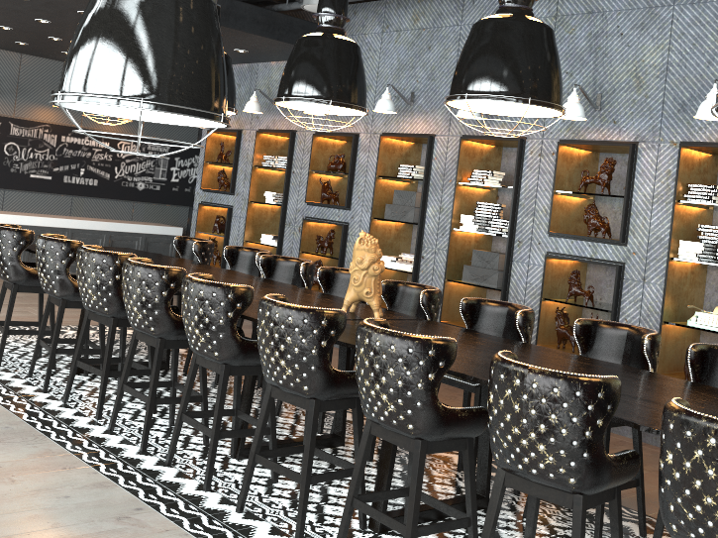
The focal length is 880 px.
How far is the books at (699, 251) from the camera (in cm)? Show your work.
Endpoints: (677, 252), (715, 249)
Actual size: about 29.4 cm
Apparent size = sqrt((715 - 677)^2 + (252 - 249)^2) = 38 px
Depth = focal length * actual size / apparent size = 880 * 29.4 / 38 = 680.8 cm
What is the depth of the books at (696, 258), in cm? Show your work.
Endpoints: (677, 257), (716, 261)
Actual size: about 30.2 cm
Apparent size = sqrt((716 - 677)^2 + (261 - 257)^2) = 39 px
Depth = focal length * actual size / apparent size = 880 * 30.2 / 39 = 681.4 cm
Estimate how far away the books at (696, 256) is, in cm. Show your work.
Endpoints: (678, 254), (716, 254)
Actual size: about 29.8 cm
Apparent size = 716 - 678 = 38 px
Depth = focal length * actual size / apparent size = 880 * 29.8 / 38 = 690.1 cm
